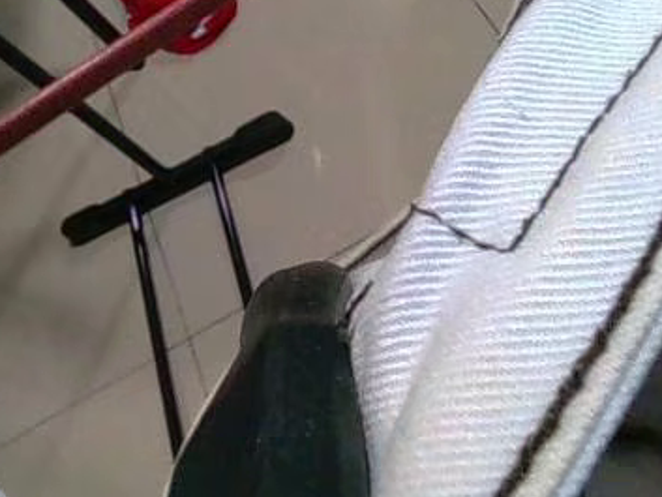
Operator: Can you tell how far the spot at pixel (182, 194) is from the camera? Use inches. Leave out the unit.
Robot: 40.9
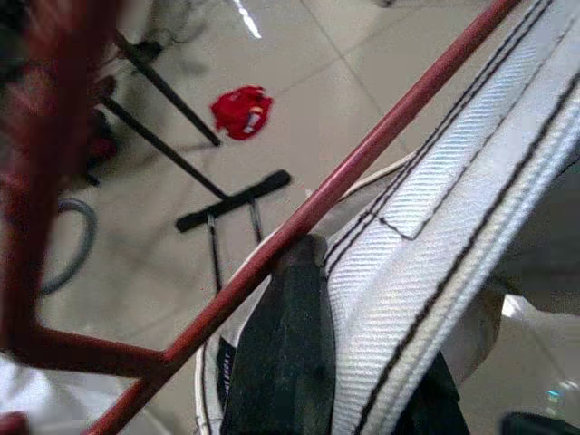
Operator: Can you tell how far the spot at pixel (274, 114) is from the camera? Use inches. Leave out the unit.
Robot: 43.2
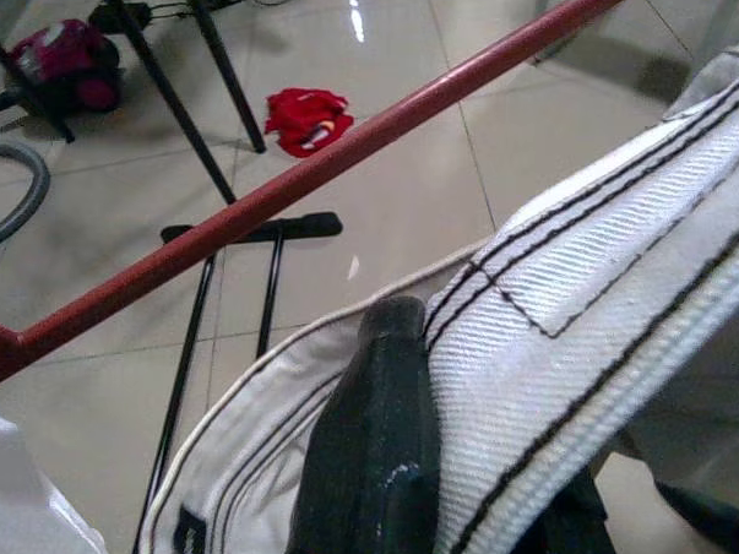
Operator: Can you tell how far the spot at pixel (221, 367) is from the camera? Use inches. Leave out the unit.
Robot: 33.6
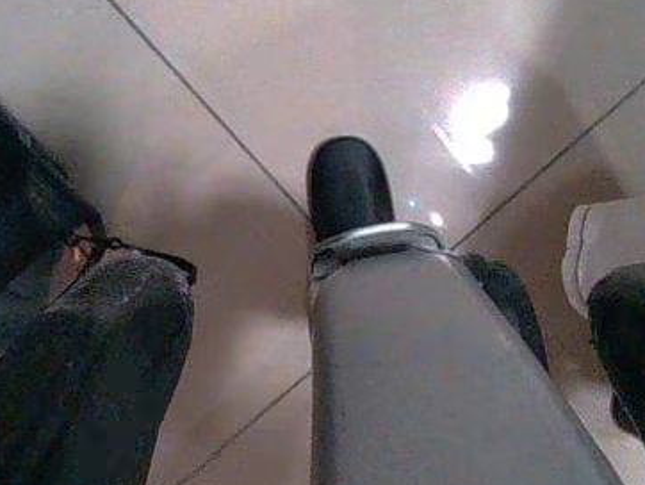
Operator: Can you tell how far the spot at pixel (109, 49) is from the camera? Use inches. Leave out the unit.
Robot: 23.5
